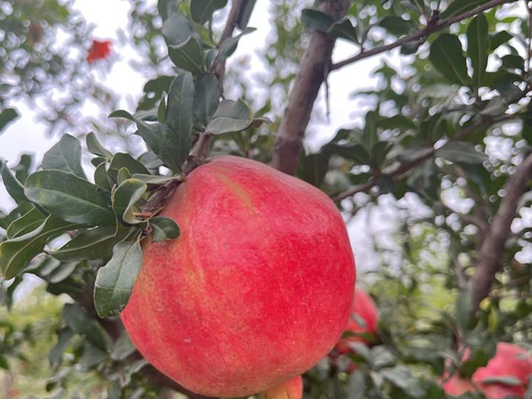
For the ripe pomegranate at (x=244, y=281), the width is 0.093 metres.
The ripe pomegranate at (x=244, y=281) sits 0.306 metres from the camera.
